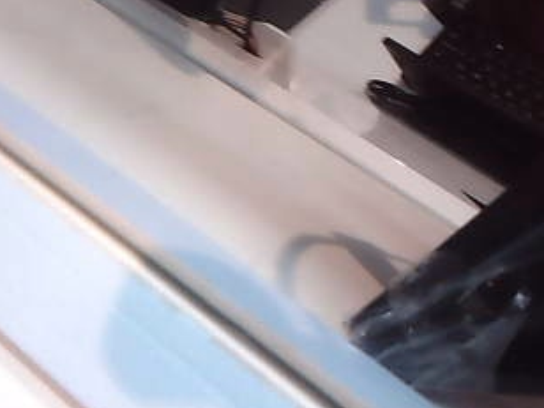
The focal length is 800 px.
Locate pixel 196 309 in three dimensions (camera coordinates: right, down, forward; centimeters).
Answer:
(-1.0, 1.4, 10.4)

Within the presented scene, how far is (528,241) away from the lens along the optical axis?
8.9 cm

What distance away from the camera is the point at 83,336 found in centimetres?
10.6

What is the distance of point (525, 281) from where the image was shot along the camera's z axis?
0.294 ft

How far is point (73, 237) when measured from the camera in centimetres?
11.0

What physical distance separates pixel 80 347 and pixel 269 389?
2.6 cm

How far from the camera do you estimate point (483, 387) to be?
0.093m

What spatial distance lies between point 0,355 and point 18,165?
2.7 centimetres

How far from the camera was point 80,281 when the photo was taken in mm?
108

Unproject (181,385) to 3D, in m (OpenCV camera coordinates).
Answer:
(-0.012, 0.023, 0.101)

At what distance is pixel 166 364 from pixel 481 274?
4.1 cm

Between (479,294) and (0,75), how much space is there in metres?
0.083

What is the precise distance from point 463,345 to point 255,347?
0.026m

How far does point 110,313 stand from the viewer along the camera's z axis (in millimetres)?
105

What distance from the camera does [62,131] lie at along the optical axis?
124 mm

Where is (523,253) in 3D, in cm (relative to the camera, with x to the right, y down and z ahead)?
(2.8, 0.6, 9.0)

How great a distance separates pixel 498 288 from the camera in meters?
0.091
